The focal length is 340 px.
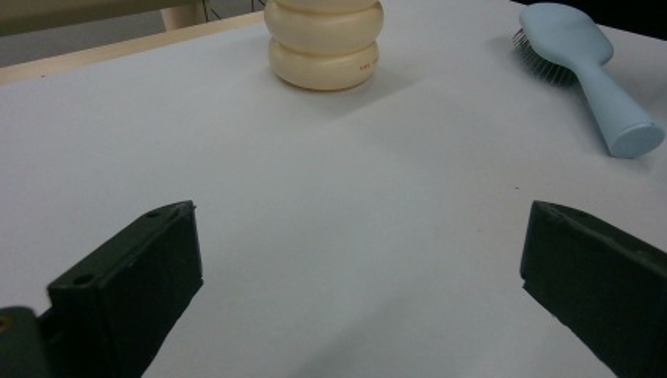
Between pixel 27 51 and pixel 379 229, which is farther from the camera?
pixel 27 51

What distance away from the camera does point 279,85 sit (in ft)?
1.02

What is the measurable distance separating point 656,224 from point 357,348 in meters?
0.20

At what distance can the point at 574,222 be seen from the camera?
80mm

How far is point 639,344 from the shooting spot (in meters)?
0.07

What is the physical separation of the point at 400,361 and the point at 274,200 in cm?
11.1

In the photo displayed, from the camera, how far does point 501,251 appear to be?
18.9 centimetres

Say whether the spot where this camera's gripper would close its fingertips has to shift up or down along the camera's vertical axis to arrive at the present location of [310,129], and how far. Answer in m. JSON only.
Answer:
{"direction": "up", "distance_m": 0.053}

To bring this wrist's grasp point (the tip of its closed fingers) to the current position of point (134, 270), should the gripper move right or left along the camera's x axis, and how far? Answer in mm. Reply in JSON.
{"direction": "left", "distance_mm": 47}

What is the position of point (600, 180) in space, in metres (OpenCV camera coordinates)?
(0.186, -0.006, 0.236)

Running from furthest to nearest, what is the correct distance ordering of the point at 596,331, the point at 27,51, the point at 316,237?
the point at 27,51 → the point at 316,237 → the point at 596,331

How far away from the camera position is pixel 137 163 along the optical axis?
225 millimetres

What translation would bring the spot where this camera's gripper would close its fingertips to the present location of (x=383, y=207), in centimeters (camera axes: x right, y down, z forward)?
(2.1, 0.3, 9.5)

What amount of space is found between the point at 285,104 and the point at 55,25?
149.5 centimetres

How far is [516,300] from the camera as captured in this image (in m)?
0.17

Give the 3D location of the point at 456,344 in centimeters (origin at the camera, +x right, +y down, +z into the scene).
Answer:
(5.5, 6.8, 15.0)

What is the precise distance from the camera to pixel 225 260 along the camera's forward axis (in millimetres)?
174

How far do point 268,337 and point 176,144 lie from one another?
6.26 inches

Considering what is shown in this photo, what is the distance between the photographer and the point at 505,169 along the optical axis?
24.1 centimetres

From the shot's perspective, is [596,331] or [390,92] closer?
[596,331]

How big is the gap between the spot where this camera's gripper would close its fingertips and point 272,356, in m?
0.08

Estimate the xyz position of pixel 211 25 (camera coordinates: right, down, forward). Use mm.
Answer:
(-167, -225, 466)

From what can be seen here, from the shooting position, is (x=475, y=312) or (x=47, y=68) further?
(x=47, y=68)

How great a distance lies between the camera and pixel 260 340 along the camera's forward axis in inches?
5.77

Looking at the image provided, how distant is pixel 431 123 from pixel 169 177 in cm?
20.0

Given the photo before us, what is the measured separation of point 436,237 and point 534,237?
0.10 meters

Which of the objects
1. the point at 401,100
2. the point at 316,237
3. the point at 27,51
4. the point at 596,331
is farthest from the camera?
the point at 27,51
